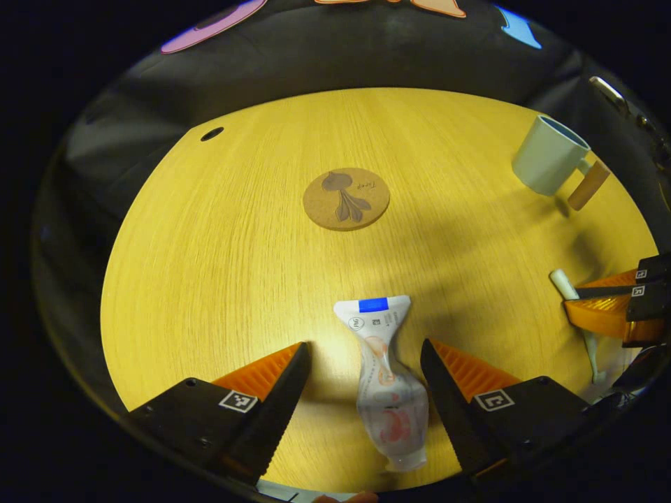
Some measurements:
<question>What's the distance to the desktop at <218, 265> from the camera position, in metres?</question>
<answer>0.184</answer>
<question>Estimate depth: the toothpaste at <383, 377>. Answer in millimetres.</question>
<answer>110</answer>
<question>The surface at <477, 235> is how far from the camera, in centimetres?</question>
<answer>16.6</answer>
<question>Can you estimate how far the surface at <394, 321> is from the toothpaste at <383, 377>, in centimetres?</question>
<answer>4.1</answer>
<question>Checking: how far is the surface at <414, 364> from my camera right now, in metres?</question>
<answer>0.126</answer>
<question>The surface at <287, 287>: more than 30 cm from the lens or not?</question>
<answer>no</answer>
